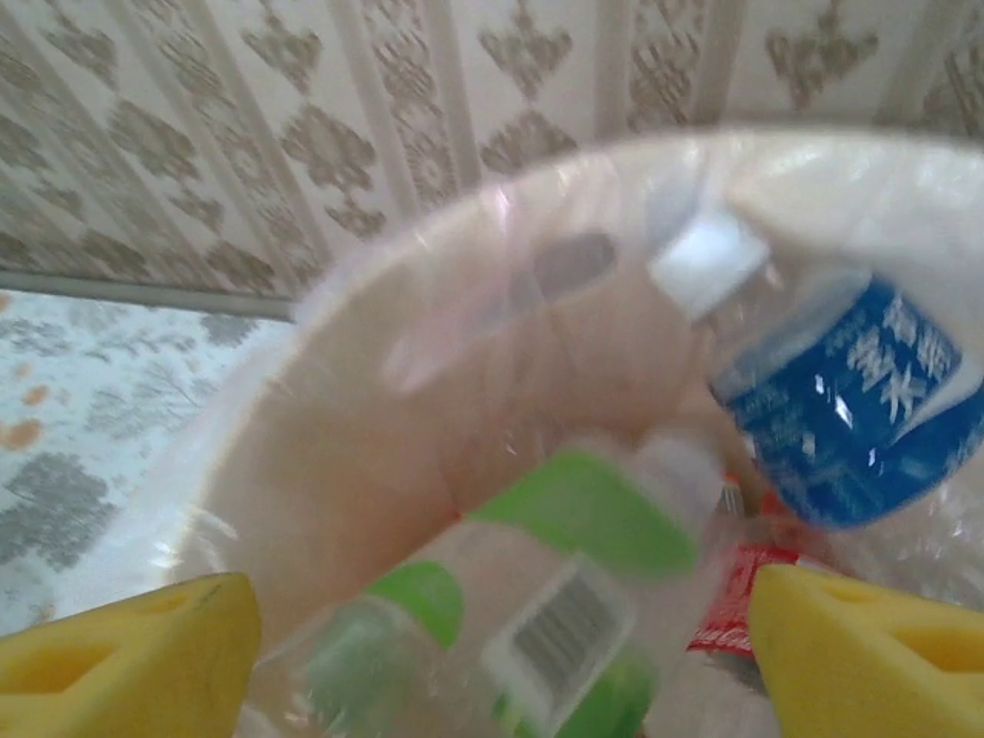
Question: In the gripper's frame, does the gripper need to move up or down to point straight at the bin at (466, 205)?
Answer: up

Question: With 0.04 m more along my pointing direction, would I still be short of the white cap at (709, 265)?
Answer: Yes.

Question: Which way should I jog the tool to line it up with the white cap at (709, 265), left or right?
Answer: right

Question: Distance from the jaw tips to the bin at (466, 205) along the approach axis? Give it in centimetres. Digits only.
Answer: 9.7

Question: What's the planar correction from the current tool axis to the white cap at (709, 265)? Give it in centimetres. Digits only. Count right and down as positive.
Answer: 5.8, -2.8

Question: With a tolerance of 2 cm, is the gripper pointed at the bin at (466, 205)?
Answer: No.

